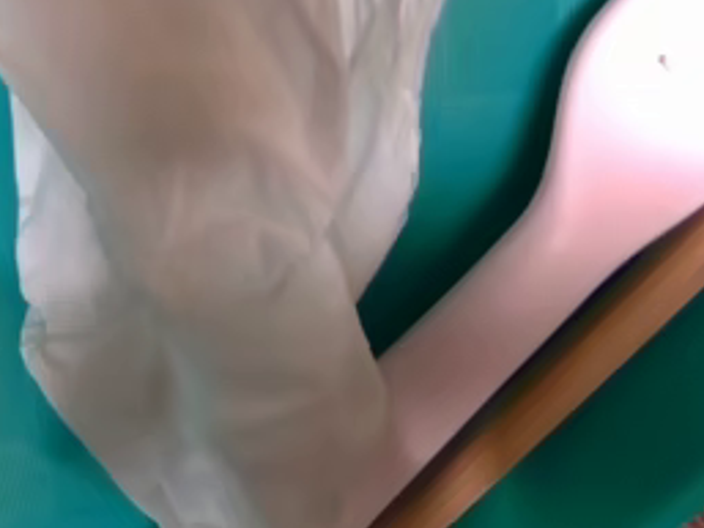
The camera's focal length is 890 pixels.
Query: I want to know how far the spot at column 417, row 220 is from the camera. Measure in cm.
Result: Approximately 10.4 centimeters.
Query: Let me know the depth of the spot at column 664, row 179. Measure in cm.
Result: I'd estimate 10.2 centimeters.
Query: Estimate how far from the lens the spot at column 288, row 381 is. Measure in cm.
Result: Depth: 8.4 centimeters.
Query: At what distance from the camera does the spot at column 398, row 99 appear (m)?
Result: The camera is 0.086 meters from the spot at column 398, row 99.
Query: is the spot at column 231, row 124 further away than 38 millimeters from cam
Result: Yes
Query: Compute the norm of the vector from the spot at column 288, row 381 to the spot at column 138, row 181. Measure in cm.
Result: Around 2.3 centimeters, point to point.
